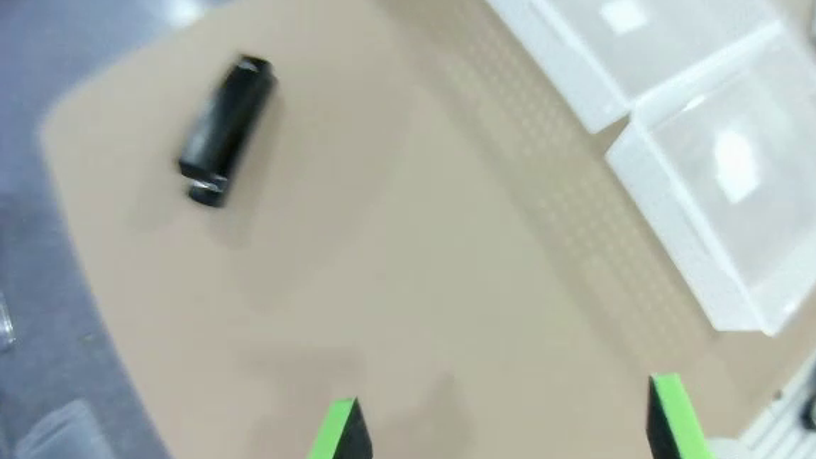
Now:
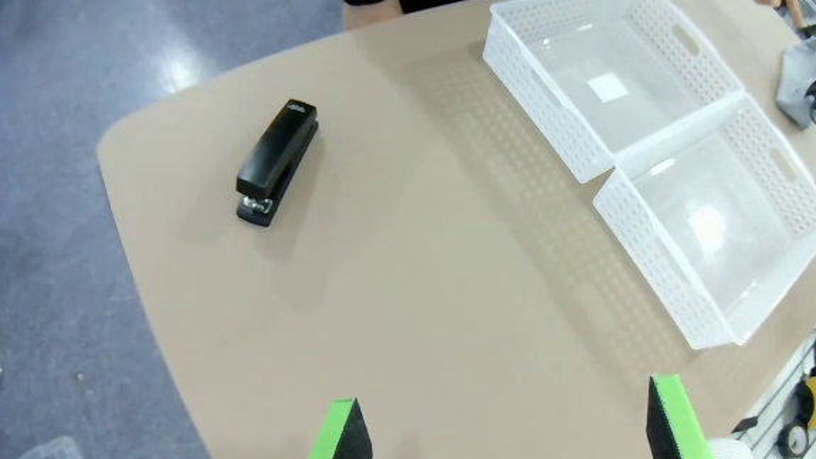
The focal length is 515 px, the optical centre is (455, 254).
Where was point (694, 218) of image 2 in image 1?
[723, 174]
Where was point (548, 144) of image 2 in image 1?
[552, 87]
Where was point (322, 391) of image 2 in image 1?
[290, 394]
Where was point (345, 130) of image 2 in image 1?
[309, 83]
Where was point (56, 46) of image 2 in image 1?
[43, 2]
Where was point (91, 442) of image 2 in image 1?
[101, 403]
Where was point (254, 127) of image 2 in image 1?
[205, 89]
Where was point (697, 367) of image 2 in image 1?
[720, 349]
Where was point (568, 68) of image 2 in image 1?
out of view
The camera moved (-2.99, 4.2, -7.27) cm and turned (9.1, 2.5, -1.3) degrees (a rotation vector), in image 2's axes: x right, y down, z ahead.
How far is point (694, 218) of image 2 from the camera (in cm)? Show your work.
Same point in image 1: (723, 174)
Lens distortion: too large to triangulate
Depth by eye ≈ 56.4 cm
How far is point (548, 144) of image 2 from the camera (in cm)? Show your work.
Same point in image 1: (552, 87)
Lens distortion: too large to triangulate
Depth by eye ≈ 54.9 cm
